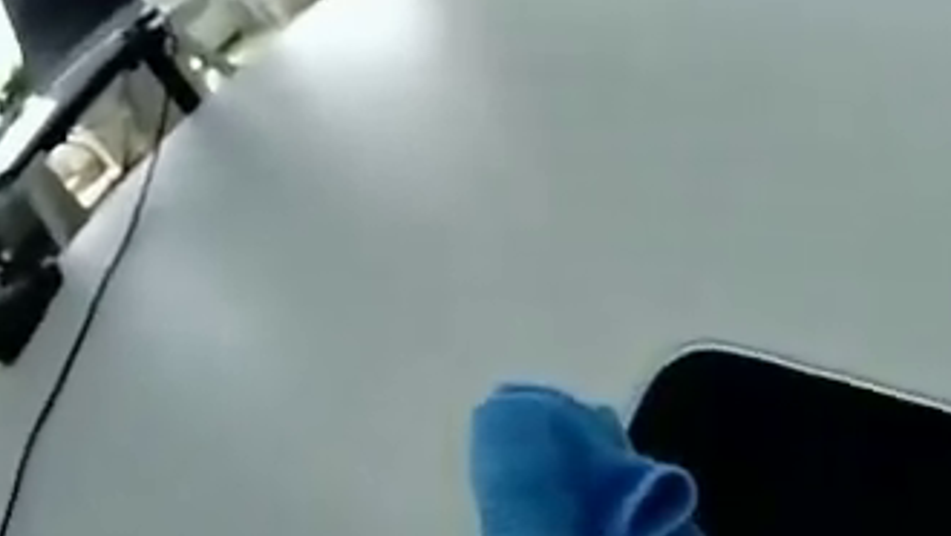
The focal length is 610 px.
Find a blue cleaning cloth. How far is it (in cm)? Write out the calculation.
Pixel: (586, 514)
Endpoints: (482, 531), (670, 466)
Apparent span = √((670 - 482)² + (531 - 466)²) = 199 px
Real span ≈ 3.9 cm
Distance = focal length × real span / apparent span = 610 × 3.9 / 199 = 12.0 cm
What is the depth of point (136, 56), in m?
0.646
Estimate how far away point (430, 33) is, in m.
0.395
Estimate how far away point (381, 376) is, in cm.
20.7
